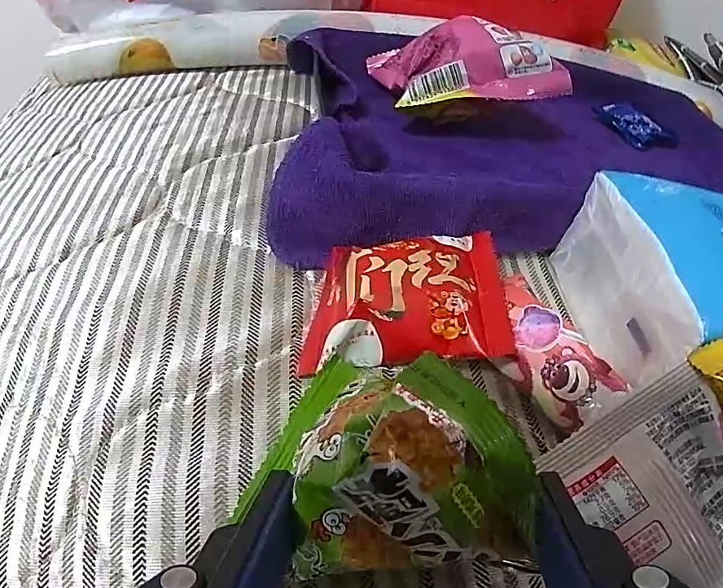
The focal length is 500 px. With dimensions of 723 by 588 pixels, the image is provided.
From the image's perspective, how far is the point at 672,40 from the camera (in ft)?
1.560

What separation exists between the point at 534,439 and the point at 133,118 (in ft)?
0.974

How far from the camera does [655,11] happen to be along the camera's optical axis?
18.98 inches

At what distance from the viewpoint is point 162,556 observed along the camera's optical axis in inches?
4.61

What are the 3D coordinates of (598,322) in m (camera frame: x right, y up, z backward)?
(0.091, -0.010, -0.177)

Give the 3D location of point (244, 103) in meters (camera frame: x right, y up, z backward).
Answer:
(-0.079, 0.127, -0.309)

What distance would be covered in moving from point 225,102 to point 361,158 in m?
0.132

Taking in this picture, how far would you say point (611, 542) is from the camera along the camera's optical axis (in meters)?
0.074

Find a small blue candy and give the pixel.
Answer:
(633,123)

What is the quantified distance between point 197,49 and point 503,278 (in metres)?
0.284

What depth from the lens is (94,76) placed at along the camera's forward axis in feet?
1.059

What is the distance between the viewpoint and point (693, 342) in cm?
12.7

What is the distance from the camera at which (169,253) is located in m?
0.203

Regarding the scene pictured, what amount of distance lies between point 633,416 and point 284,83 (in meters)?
0.308

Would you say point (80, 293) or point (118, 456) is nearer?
point (118, 456)

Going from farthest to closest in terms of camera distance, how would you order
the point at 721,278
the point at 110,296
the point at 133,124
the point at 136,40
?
the point at 136,40 → the point at 133,124 → the point at 110,296 → the point at 721,278

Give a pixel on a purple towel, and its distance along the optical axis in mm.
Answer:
(503,155), 279 mm

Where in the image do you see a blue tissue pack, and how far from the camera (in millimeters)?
(707, 269), 138 millimeters

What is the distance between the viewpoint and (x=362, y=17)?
0.334m

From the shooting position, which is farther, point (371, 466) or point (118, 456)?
point (118, 456)

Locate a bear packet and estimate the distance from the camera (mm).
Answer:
(564,371), 151 mm

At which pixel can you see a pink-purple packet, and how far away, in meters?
(471, 66), 0.255 meters

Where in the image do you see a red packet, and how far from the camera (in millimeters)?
(405, 306), 157 millimeters
